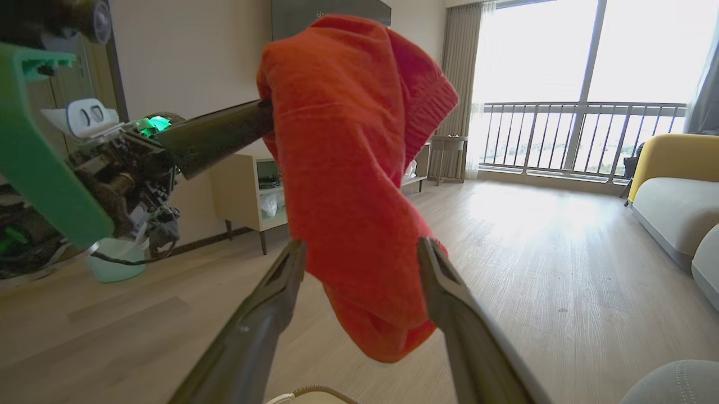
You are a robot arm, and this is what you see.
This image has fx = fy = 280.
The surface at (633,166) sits 244 centimetres from the camera.
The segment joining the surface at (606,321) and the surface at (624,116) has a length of 280 centimetres.
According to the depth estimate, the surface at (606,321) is 93 centimetres from the camera.
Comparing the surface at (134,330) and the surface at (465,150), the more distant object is the surface at (465,150).
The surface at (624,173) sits 273 centimetres from the camera.
